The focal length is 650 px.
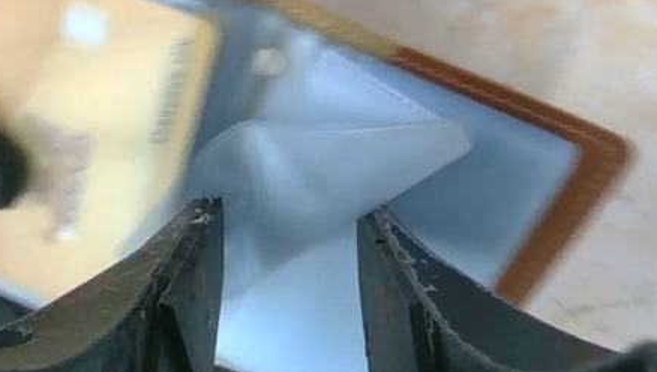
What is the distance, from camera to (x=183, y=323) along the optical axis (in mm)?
96

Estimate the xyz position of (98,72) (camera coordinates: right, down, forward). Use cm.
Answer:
(-4.8, -2.3, 13.1)

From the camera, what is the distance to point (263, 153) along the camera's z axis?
0.135 meters

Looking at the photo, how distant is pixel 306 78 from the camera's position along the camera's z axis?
0.128 m

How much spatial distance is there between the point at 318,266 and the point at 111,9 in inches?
2.84

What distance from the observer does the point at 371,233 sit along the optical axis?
12.3 centimetres

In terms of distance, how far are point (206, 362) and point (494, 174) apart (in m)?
0.068

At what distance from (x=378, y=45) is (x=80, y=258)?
8.5 cm

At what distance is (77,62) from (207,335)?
0.201 feet

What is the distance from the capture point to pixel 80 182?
143 mm

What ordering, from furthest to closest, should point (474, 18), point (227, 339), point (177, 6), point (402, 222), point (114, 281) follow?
point (474, 18) → point (227, 339) → point (402, 222) → point (177, 6) → point (114, 281)

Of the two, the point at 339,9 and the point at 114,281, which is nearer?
the point at 114,281

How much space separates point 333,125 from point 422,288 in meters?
0.050

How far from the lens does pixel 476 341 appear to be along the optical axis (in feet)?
0.245

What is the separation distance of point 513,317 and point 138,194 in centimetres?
8.8

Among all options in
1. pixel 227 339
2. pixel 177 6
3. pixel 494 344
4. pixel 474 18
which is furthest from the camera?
pixel 474 18

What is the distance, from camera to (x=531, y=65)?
9.54 inches

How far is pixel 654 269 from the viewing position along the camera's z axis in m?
0.230

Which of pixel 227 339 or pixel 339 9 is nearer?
pixel 227 339

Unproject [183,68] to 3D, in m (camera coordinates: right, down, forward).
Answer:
(-0.029, -0.023, 0.127)

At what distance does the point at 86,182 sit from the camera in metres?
0.143

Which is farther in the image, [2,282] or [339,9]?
[339,9]

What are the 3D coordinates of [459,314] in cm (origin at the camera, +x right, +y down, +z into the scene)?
(1.6, 1.6, 8.4)
